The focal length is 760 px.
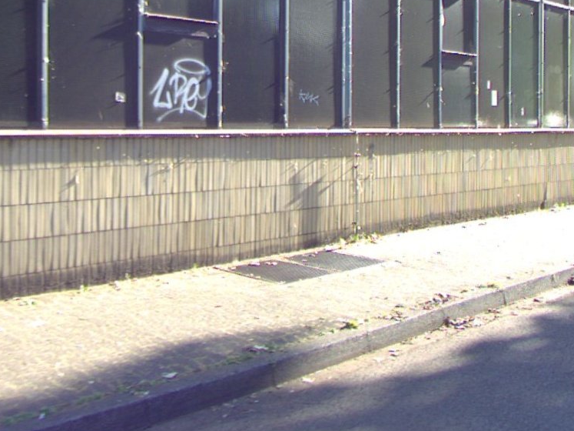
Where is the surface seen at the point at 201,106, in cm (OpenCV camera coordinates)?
(-79, -97, 706)

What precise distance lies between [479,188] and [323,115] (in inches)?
134

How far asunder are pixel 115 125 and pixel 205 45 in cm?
130

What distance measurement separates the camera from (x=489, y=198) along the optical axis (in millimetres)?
11124

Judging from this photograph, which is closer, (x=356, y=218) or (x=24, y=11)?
(x=24, y=11)

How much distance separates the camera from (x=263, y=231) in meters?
7.71

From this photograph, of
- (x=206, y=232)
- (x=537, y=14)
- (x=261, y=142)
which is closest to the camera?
(x=206, y=232)

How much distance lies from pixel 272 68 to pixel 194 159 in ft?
4.63

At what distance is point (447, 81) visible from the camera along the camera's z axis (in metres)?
10.4

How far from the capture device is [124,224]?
20.9ft

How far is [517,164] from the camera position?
11746 mm

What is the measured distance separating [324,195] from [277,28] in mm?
1802

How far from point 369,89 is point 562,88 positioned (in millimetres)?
5239

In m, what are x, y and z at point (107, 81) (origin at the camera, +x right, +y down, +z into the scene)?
(-1.51, -1.07, 6.24)

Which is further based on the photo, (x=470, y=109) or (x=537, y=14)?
(x=537, y=14)

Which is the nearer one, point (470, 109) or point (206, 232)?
point (206, 232)

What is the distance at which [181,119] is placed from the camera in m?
6.89

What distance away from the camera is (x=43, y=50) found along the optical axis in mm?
5727

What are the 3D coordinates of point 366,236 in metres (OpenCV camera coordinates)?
(0.84, 0.21, 8.78)

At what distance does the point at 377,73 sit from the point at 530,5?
12.7 ft

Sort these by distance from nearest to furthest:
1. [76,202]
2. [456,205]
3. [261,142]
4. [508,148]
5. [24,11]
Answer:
1. [24,11]
2. [76,202]
3. [261,142]
4. [456,205]
5. [508,148]

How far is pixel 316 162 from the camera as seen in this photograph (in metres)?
8.28

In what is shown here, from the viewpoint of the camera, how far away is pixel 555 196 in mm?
12752
